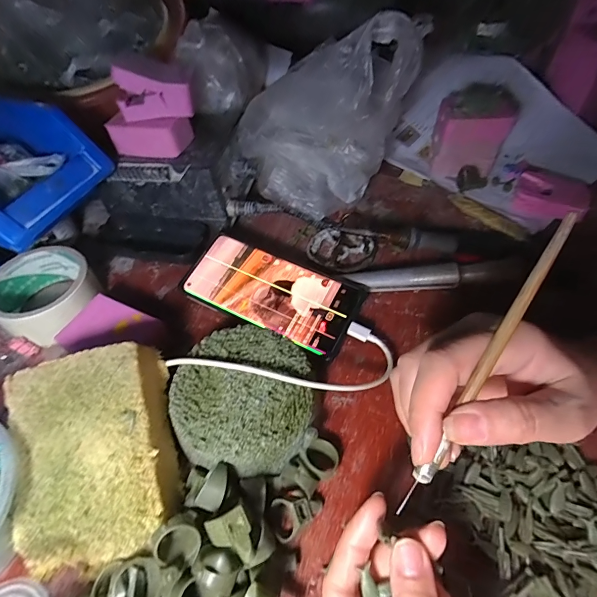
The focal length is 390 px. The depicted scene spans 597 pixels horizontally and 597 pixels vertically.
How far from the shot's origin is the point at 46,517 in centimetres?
23.2

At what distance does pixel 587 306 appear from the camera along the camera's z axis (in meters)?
0.38

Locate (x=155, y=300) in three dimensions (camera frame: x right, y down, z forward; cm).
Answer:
(-14.0, 0.2, 38.2)

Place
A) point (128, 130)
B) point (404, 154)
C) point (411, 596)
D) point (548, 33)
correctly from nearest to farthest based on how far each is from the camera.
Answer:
point (411, 596) < point (128, 130) < point (404, 154) < point (548, 33)

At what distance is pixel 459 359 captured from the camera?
0.18m

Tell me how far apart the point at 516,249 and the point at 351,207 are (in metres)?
0.18

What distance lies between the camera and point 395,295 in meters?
0.38

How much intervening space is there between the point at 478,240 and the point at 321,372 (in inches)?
8.80

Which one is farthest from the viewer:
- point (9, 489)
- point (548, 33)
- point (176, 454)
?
point (548, 33)

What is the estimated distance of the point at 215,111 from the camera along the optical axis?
42.6 cm

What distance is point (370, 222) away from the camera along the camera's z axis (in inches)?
17.03

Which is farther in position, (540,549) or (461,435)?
(540,549)

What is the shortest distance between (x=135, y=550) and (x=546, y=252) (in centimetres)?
26.7

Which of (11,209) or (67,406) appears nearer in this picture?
(67,406)

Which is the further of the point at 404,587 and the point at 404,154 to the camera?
the point at 404,154

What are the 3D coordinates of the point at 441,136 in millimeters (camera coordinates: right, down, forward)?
(165, -187, 449)

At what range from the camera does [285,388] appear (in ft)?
0.89

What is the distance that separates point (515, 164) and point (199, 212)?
0.41m

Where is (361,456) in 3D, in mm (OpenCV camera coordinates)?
(46, 114, 283)

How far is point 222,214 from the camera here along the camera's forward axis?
402 mm

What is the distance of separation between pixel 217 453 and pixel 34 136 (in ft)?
1.13

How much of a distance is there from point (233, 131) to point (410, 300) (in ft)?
0.83

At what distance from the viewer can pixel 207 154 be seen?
377mm
